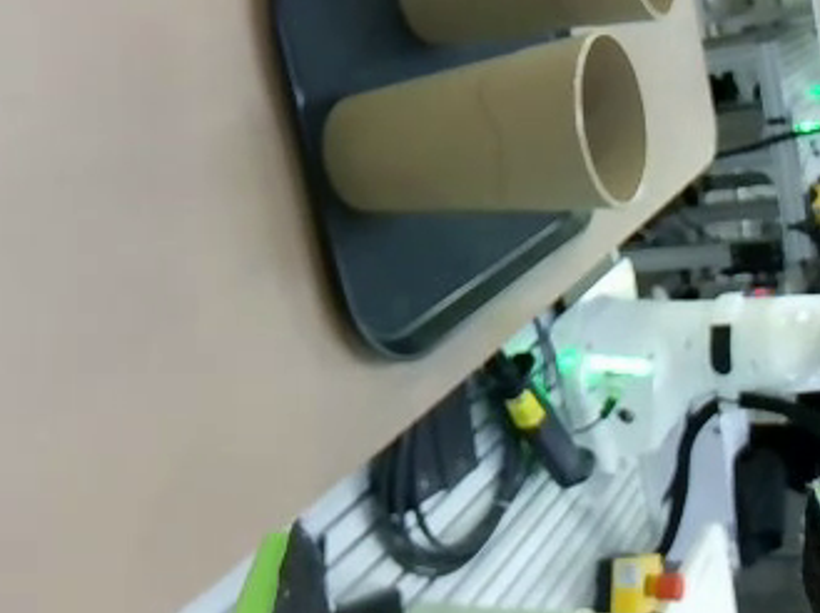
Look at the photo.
Prompt: How wide does the hand have to open to take the tan cup at (529,130)?
Response: about 7.2 centimeters

Prompt: how long is the tan cup at (529,130)
Response: about 16.8 centimeters

Prompt: between the tan cup at (529,130) and the black tray which is further from camera
Response: the black tray

